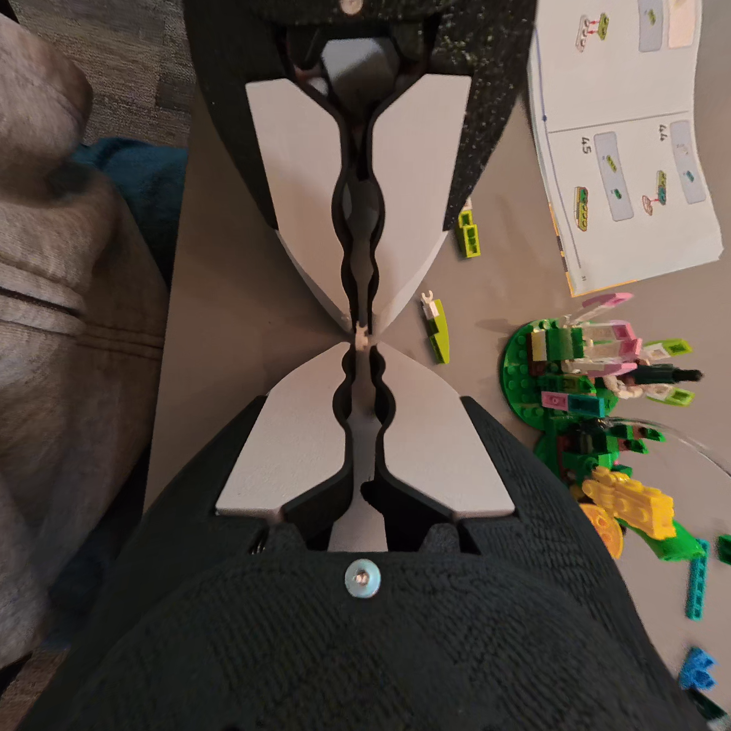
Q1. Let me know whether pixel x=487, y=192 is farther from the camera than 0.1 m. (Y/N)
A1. Y

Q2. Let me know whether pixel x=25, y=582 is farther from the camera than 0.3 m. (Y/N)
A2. N

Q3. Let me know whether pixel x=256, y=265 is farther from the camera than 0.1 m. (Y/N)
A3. Y

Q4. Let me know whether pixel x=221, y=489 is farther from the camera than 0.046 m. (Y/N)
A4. Y

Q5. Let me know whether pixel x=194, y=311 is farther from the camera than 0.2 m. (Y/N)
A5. N

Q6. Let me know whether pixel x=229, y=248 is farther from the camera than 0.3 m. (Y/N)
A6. N

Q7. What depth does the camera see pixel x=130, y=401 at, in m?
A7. roughly 0.189 m

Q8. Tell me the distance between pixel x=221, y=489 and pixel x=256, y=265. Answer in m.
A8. roughly 0.110 m

